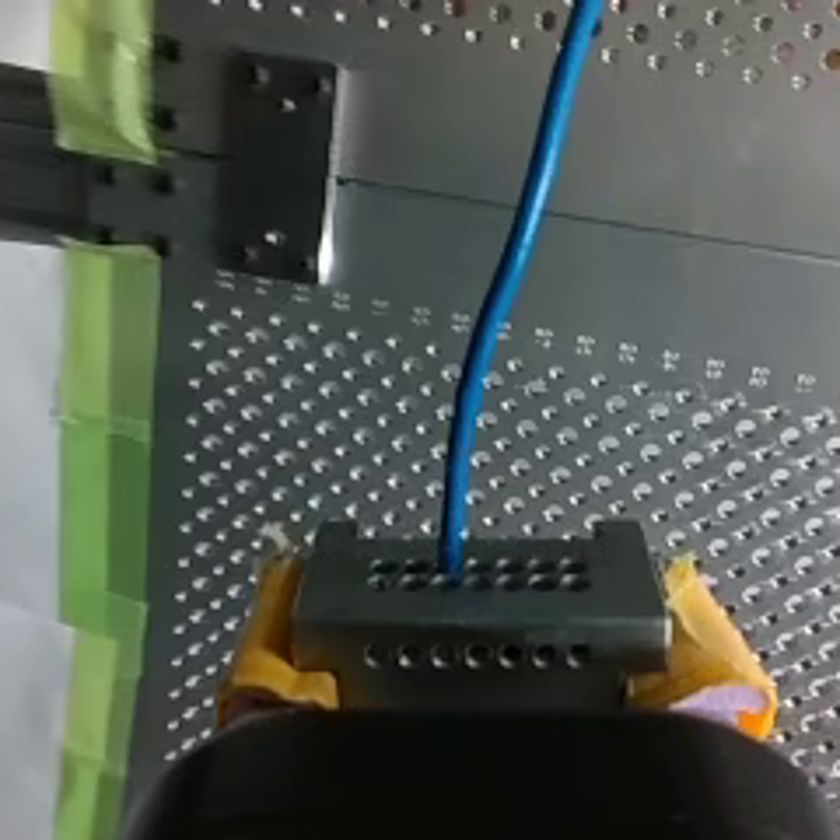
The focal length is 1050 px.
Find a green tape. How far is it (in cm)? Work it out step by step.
Location: (85, 106)
Edge pixels: (50, 82), (148, 82)
Size in the image = 148 - 50 = 98 px
True size ~ 4.7 cm
Distance from the camera = focal length * true size / size in the image = 1050 * 4.7 / 98 = 50.4 cm
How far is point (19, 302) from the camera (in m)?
0.543
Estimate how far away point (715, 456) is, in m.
0.493
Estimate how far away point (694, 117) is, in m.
0.453
